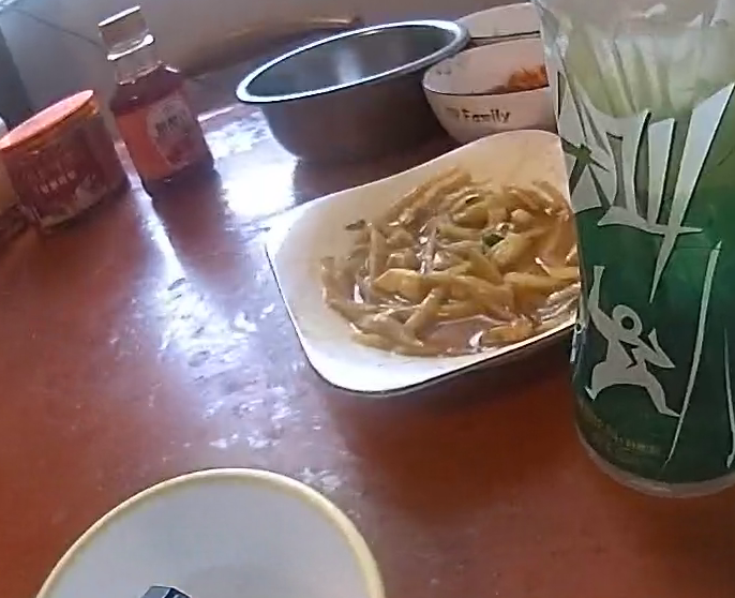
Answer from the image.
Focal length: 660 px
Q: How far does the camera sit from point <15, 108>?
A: It's roughly 129.3 cm from the lens.
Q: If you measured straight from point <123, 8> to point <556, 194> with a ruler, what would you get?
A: Straight line: 126.8 cm.
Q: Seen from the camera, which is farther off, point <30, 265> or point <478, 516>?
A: Point <30, 265> sits farther back.
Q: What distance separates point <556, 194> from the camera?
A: It's roughly 31.6 cm from the lens.
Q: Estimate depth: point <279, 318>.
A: Estimated at 32.6 cm.
